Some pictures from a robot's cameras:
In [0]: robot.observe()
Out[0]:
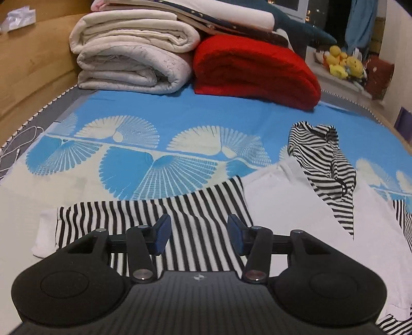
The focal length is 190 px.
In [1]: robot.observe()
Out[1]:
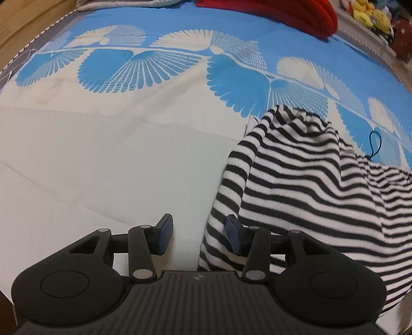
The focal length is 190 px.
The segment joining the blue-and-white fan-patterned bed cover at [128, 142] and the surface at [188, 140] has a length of 83 mm.
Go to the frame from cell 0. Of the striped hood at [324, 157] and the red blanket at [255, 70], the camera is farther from the red blanket.
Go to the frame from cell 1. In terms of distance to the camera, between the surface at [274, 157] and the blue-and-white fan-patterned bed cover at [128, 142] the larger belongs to the blue-and-white fan-patterned bed cover at [128, 142].
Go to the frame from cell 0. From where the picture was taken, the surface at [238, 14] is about 575 mm away.
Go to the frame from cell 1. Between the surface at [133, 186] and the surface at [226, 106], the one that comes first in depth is the surface at [133, 186].
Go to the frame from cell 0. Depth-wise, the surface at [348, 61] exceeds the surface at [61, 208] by 658 mm.
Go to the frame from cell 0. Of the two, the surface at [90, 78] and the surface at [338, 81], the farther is the surface at [338, 81].
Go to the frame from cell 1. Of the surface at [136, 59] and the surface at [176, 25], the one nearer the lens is the surface at [136, 59].
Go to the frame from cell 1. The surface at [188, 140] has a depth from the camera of 255 mm.
